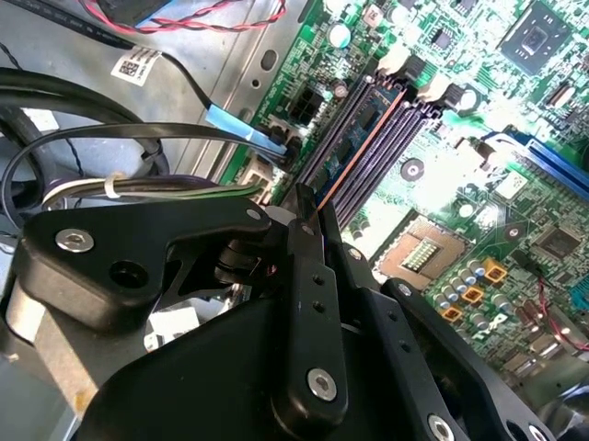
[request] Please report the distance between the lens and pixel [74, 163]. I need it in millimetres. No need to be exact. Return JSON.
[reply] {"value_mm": 179}
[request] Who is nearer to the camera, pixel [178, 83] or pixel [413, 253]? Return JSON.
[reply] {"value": "pixel [178, 83]"}
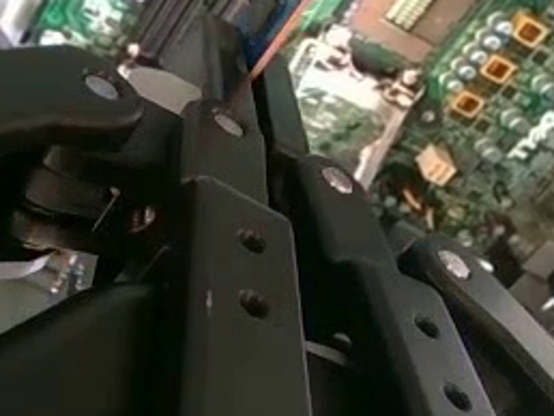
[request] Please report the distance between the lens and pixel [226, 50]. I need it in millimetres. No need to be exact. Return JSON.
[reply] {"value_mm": 146}
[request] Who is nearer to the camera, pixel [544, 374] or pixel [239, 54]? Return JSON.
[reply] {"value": "pixel [544, 374]"}
